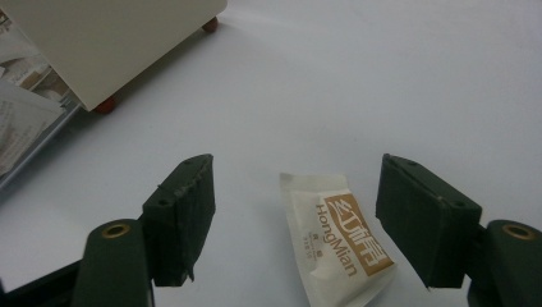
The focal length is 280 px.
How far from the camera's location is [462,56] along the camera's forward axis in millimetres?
216

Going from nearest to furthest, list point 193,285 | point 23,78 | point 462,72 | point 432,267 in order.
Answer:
point 432,267 < point 193,285 < point 23,78 < point 462,72

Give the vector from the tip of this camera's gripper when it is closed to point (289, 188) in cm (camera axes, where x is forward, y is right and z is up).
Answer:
(3.2, 0.1, -1.2)

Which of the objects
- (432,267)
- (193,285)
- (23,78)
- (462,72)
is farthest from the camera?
(462,72)

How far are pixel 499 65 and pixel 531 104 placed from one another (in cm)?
4.1

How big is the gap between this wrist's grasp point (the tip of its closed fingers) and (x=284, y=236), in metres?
0.049

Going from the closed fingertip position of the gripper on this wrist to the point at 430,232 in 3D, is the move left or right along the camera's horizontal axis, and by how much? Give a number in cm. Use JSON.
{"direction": "right", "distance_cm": 3.3}

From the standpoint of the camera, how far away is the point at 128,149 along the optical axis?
7.45 inches

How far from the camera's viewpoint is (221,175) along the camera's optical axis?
0.170 meters

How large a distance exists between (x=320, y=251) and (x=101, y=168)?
0.149 metres

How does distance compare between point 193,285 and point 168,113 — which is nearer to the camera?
point 193,285

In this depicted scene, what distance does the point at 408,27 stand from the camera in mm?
245

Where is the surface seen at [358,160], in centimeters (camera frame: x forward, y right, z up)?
(16.8, 5.3, -0.4)

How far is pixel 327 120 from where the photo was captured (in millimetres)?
189

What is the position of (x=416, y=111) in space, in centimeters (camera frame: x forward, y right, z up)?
(18.7, 9.8, 2.8)

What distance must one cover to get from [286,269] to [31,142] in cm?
17.1

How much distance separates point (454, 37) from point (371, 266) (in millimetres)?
214

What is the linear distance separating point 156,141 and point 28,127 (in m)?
0.071

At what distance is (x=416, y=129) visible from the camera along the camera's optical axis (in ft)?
0.585

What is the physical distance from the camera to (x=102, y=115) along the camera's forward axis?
0.211 m

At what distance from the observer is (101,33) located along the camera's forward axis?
0.573 ft

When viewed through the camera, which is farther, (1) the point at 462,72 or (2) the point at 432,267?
(1) the point at 462,72

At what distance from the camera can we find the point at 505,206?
0.144 m

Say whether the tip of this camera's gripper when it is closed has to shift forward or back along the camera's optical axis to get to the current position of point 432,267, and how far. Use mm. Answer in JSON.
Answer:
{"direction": "back", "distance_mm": 42}

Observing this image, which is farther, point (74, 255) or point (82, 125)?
point (82, 125)

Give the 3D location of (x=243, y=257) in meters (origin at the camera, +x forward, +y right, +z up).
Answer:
(0.141, -0.014, -0.053)

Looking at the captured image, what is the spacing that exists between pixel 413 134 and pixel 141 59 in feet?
0.651
